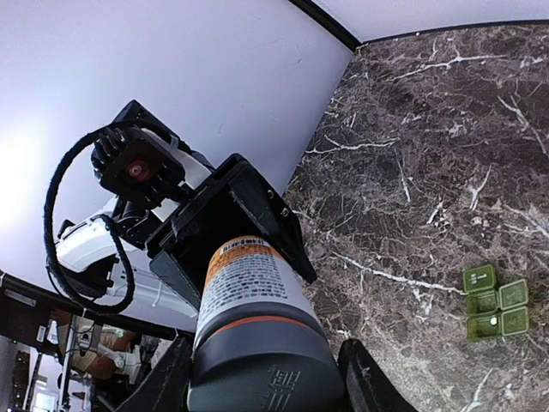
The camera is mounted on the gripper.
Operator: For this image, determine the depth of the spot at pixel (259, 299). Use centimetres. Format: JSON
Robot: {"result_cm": 10.1}
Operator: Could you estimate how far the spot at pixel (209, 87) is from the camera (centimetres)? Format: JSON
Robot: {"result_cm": 66.1}
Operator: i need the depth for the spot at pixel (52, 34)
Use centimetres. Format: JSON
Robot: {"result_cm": 46.9}
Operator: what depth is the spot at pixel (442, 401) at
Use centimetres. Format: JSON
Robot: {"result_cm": 26.2}
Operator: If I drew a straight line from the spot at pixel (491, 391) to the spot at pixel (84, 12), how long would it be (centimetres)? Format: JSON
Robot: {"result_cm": 98.1}
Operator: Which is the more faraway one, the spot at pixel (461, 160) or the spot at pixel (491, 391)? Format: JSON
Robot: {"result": "spot at pixel (461, 160)"}
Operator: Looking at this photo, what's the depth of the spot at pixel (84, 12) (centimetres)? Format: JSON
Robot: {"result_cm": 48.5}
